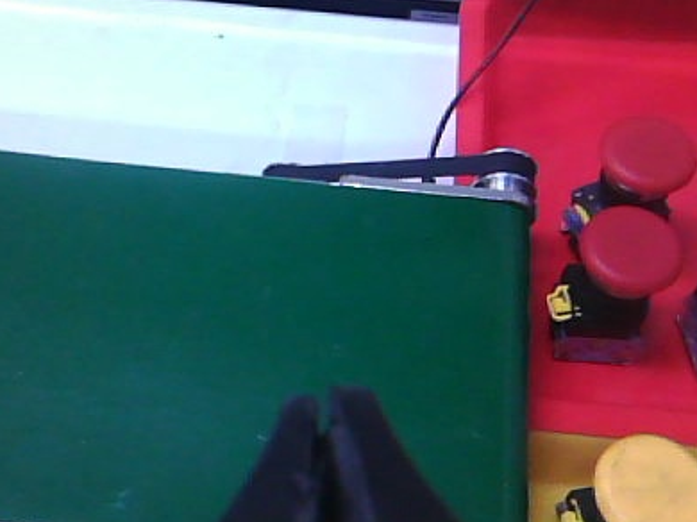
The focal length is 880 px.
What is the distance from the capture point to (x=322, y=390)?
31.6 centimetres

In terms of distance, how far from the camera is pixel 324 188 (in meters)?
0.36

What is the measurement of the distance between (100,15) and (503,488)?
13.93 inches

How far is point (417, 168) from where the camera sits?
1.218 feet

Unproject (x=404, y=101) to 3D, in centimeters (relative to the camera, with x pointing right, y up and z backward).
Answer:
(3.0, 8.6, -47.1)

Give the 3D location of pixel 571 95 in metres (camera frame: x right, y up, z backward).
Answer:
(0.118, 0.088, -0.471)

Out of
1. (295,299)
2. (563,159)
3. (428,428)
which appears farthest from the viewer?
(563,159)

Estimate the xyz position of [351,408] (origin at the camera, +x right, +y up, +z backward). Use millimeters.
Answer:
(0, -18, -107)

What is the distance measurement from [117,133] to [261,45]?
0.316 ft

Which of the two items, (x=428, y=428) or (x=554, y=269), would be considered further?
(x=554, y=269)

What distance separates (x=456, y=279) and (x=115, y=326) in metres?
0.13

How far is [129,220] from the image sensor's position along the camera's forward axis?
1.145ft

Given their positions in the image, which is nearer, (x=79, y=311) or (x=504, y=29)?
(x=79, y=311)

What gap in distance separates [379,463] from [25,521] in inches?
9.31

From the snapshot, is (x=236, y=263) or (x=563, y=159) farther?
(x=563, y=159)

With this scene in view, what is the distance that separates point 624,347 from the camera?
378 mm

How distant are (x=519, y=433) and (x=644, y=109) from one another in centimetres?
22.9

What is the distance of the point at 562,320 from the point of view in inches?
14.43

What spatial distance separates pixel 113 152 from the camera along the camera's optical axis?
0.45 m

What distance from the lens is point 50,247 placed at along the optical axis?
34.2 cm

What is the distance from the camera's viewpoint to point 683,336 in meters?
0.40

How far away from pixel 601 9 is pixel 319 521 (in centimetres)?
44.3

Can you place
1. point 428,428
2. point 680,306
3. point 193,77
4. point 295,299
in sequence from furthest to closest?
point 193,77 → point 680,306 → point 295,299 → point 428,428
